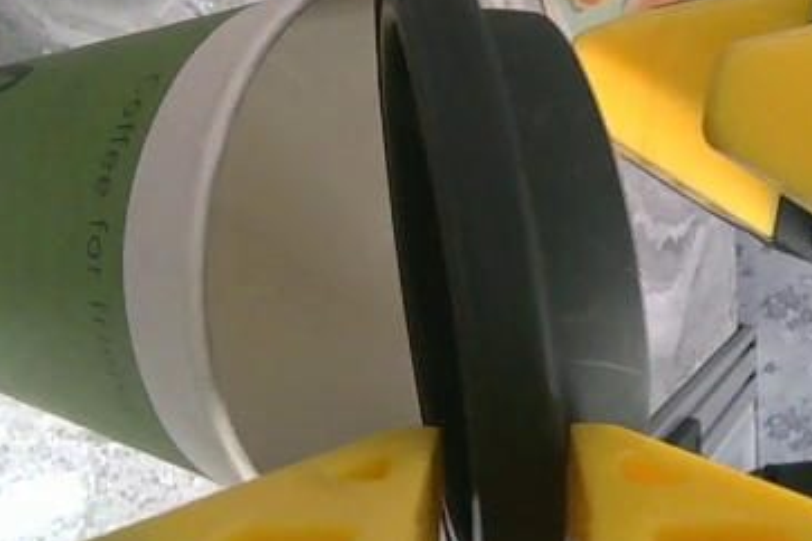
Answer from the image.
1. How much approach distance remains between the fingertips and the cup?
21 mm from the fingertips.
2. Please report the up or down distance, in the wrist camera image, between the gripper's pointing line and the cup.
A correction of 17 mm up.
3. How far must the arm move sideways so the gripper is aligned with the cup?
Probably 45 mm to the left.
